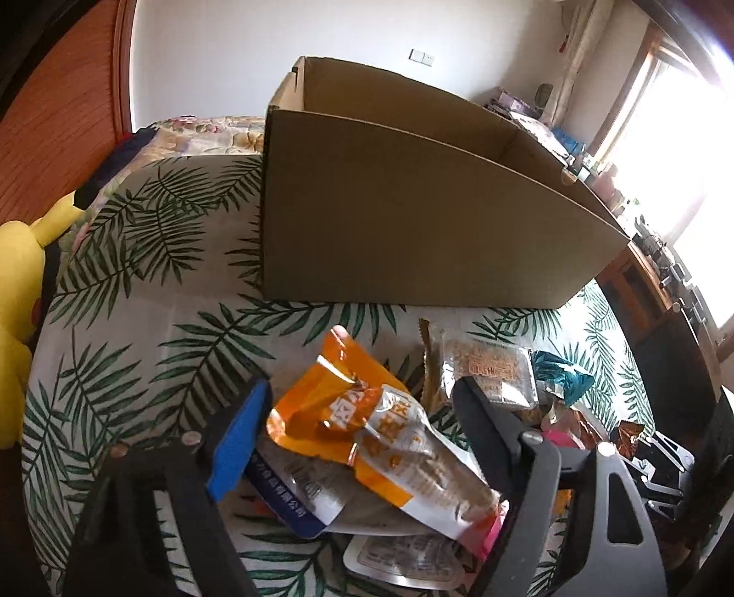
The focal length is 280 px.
<question>Need depth of the cardboard box @ (413, 220) from the camera.</question>
<answer>13.5 cm</answer>
<question>In this picture, how far from the camera is the spot at (336, 451)?</question>
<answer>10.1 cm</answer>
<question>What's the z-distance of the orange pouch @ (349, 413) from the camera?</question>
<answer>11.0 cm</answer>
<question>How much further from the camera does the spot at (487, 104) appear to be than the spot at (517, 137)?</question>
<answer>131.2 cm</answer>
<question>What is the distance between the cardboard box @ (413, 220) and the spot at (517, 137), measured point to point?</question>
<answer>32.6 cm</answer>
